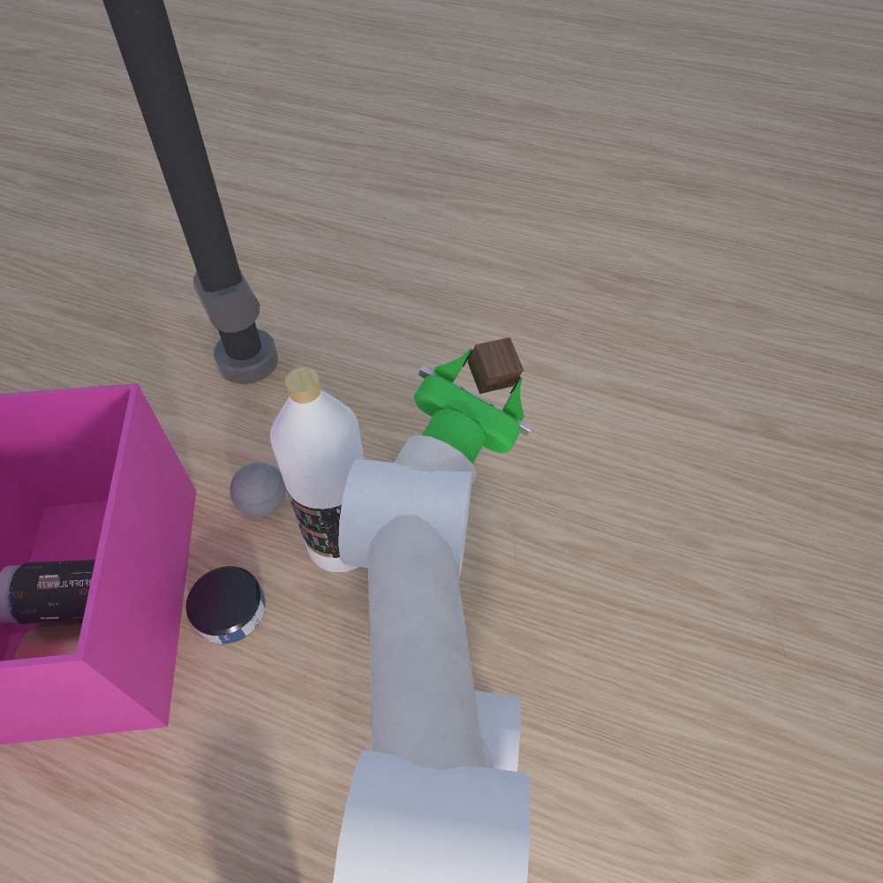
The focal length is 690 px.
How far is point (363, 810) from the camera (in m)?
0.412
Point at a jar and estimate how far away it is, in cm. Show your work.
Position in the image: (45, 592)
Edge pixels: (46, 561), (49, 623)
Span in the image = √((49 − 46)² + (623 − 561)²) = 62 px
Real span ≈ 6.6 cm
Depth = focal length × real span ÷ span in the image = 690 × 6.6 ÷ 62 = 73.5 cm
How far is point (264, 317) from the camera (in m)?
1.111
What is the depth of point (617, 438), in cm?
97.2
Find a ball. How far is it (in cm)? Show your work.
Position in the image: (258, 489)
Edge pixels: (249, 465), (265, 515)
Span in the image = √((265 − 249)² + (515 − 465)²) = 52 px
Real span ≈ 6.6 cm
Depth = focal length × real span ÷ span in the image = 690 × 6.6 ÷ 52 = 87.6 cm
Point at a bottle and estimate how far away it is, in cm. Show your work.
Position in the image: (316, 462)
Edge pixels: (285, 482), (363, 456)
Span in the image = √((363 − 285)² + (482 − 456)²) = 82 px
Real span ≈ 8.3 cm
Depth = focal length × real span ÷ span in the image = 690 × 8.3 ÷ 82 = 69.8 cm
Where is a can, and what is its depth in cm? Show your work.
Position in the image: (225, 605)
Edge pixels: (205, 574), (246, 635)
Span in the image = √((246 − 205)² + (635 − 574)²) = 73 px
Real span ≈ 8.7 cm
Depth = focal length × real span ÷ span in the image = 690 × 8.7 ÷ 73 = 82.2 cm
